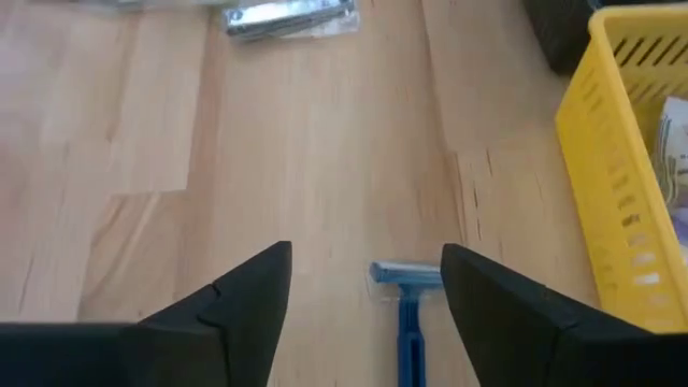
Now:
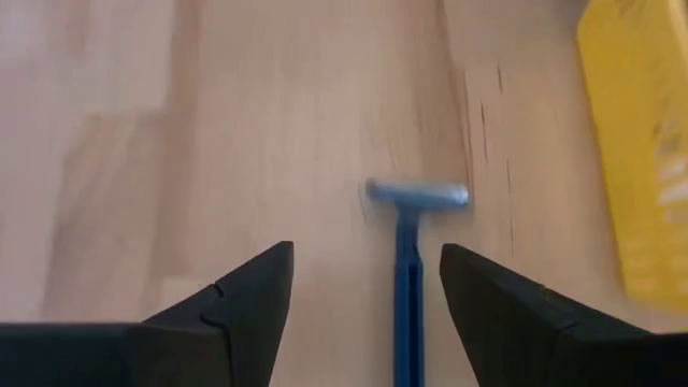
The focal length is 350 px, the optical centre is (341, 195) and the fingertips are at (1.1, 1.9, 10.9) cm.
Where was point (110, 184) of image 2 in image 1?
[134, 258]
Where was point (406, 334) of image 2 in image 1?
out of view
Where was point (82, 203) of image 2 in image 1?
[107, 277]
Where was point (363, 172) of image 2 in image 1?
[368, 256]
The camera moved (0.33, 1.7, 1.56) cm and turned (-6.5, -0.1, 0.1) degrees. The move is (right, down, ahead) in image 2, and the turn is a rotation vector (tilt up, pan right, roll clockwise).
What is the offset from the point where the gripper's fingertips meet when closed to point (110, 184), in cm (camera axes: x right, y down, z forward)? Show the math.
Same point in image 1: (134, 258)
Lens distortion: small
With the camera's turn undone = (134, 258) rotated by (6.5, 0.1, -0.1) degrees = (138, 218)
Shift in y = 218 - 184 = 34 px
Pixels from centre = 218 - 195 = 23 px
Depth = (focal length * move down - pixels from centre * move ahead) / shift = (350 * 1.7 - 23 * 1.56) / 34 = (595 - 35.88) / 34 = 559.12 / 34 = 16.4 cm
Right of the camera = (x - centre x) * depth / focal length = (110 - 341) * 16.4 / 350 = -10.8 cm
Down from the camera = (y - centre y) * depth / focal length = (184 - 195) * 16.4 / 350 = -0.5 cm
From the fingertips = (right, down, depth) - fingertips = (-10.8, -0.5, 16.4) - (1.1, 1.9, 10.9) = (-11.9, -2.4, 5.5) cm
Between the fingers? no
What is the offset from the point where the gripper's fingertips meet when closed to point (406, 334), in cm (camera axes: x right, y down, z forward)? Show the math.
Same point in image 1: out of view, so can't triangulate
Depth by eye: about 13.1 cm
Right of the camera = (x - centre x) * depth / focal length = (406 - 341) * 13.1 / 350 = 2.4 cm
Down from the camera = (y - centre y) * depth / focal length = (334 - 195) * 13.1 / 350 = 5.2 cm
From the fingertips = (right, down, depth) - fingertips = (2.4, 5.2, 13.1) - (1.1, 1.9, 10.9) = (1.3, 3.3, 2.2) cm
Between the fingers? no
